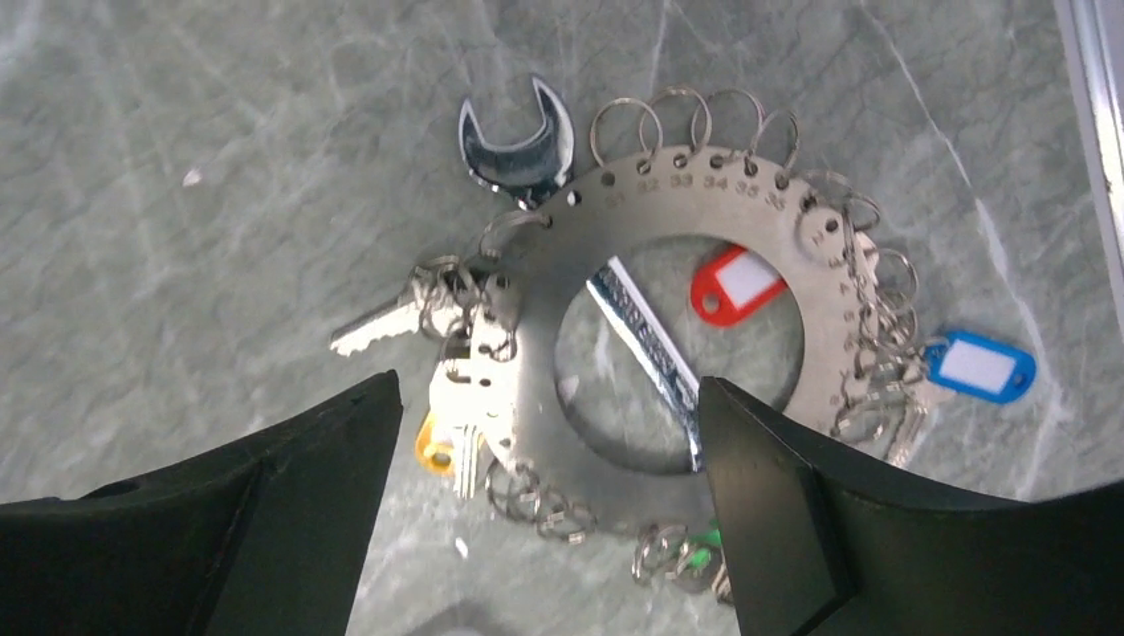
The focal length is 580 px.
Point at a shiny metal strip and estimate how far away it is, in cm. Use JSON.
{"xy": [651, 351], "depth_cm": 19.9}
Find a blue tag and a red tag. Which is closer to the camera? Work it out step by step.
Blue tag: at (981, 365), depth ≈ 21.2 cm
Red tag: at (737, 284), depth ≈ 19.1 cm
Comparison: 19.1 < 21.2
Answer: red tag
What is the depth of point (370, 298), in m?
0.186
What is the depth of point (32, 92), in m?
0.161
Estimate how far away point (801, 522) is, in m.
0.083
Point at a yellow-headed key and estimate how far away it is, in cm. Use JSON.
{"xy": [435, 444], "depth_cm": 20.1}
